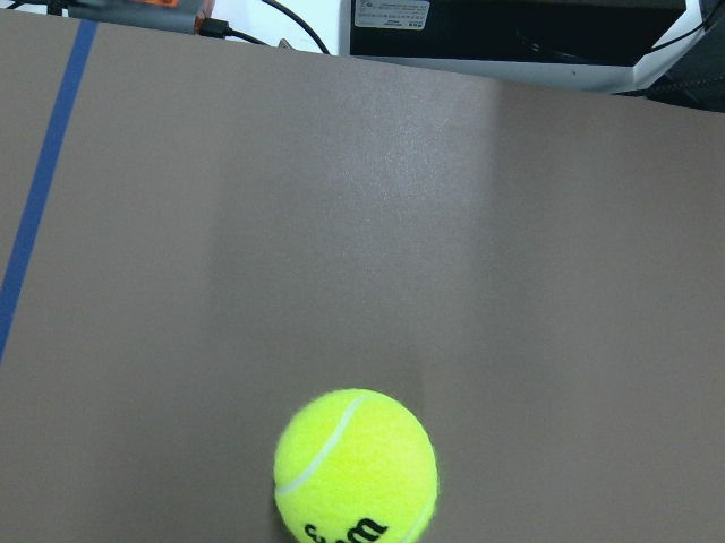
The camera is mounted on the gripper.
### the surface at (363,163) further than 20in from cam
No.

### Is the surface at (355,436) more distant from the camera than 10in?
No.

### Estimate the distance from the camera to the surface at (641,141).
11.0in.

### Estimate the distance from the camera to the surface at (77,313).
Somewhere near 9.9in.

### In this picture, how far from the camera is the surface at (265,51)?
I'd say 11.2in.

### Can you tell how far the surface at (513,380) is from the camera?
It's about 9.9in away.

### Say how far the surface at (213,498) is from the surface at (513,380).
approx 5.9in

### Is the surface at (213,498) more distant from the camera than 19in?
No.

